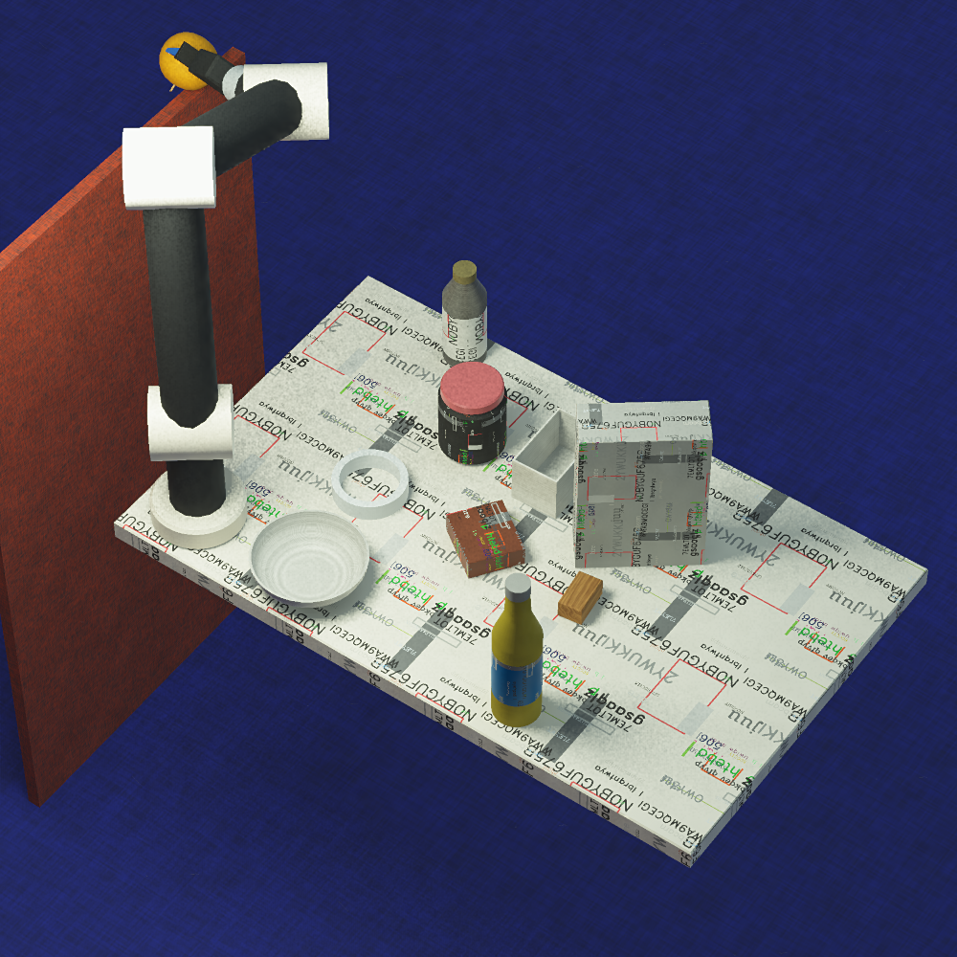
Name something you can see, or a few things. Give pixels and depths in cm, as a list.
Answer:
- bottle (464, 316): 468.1 cm

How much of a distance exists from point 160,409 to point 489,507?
1.417 ft

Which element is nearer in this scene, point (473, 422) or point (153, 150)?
point (153, 150)

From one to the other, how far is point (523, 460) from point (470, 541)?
0.436ft

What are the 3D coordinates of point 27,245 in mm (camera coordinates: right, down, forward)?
(-547, -282, 4511)

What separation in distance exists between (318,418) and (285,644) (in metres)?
0.78

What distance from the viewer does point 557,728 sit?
172.37 inches

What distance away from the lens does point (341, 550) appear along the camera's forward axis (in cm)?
454.4

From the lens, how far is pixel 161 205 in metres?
4.13

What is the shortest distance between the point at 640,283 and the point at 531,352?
0.751 ft

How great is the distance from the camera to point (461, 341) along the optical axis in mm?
4716

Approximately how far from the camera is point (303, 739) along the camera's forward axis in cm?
529.6

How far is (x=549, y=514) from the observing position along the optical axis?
4.59 metres

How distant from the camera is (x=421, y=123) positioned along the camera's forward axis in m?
6.13

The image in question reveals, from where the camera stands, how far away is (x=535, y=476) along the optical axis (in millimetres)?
4556

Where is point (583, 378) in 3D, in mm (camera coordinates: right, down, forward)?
(162, -155, 5754)

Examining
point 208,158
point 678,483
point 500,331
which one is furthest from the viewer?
point 500,331

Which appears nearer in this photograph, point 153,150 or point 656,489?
point 153,150
